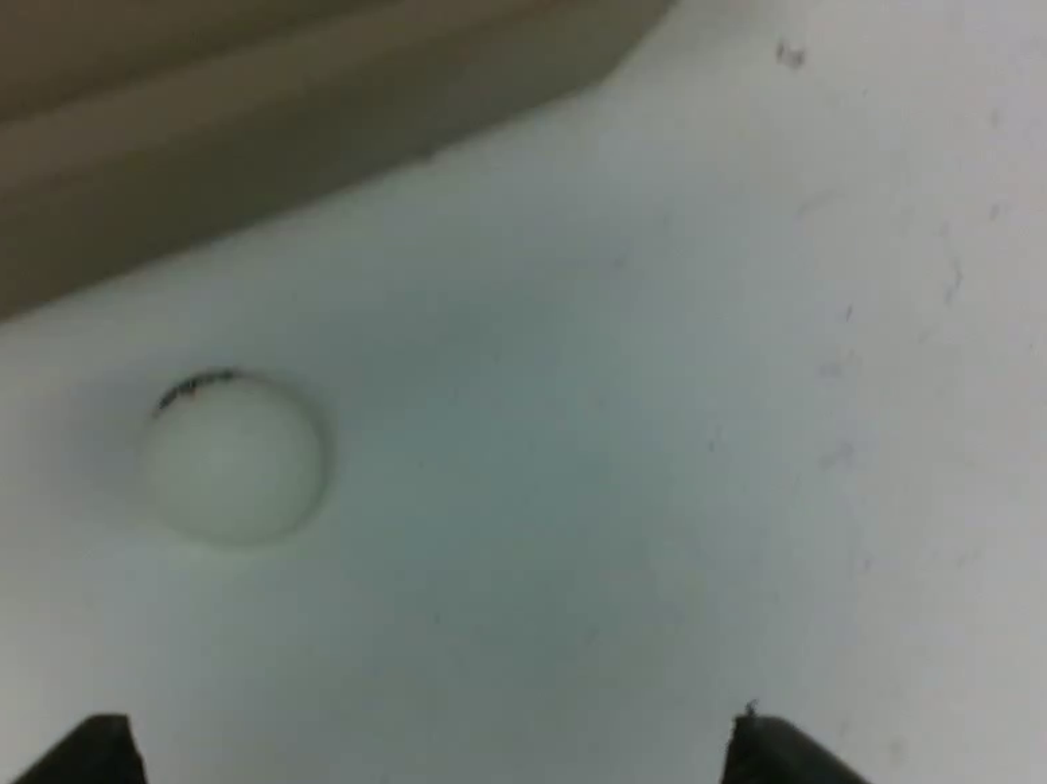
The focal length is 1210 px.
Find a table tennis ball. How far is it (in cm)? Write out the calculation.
Location: (234, 452)
Edge pixels: (146, 431), (324, 490)
Apparent span = √((324 - 146)² + (490 - 431)²) = 188 px
Actual span ≈ 4.4 cm
Depth = focal length × actual span / apparent span = 1210 × 4.4 / 188 = 28.3 cm
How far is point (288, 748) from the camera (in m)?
0.259
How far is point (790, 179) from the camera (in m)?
0.386
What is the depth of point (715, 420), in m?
0.330
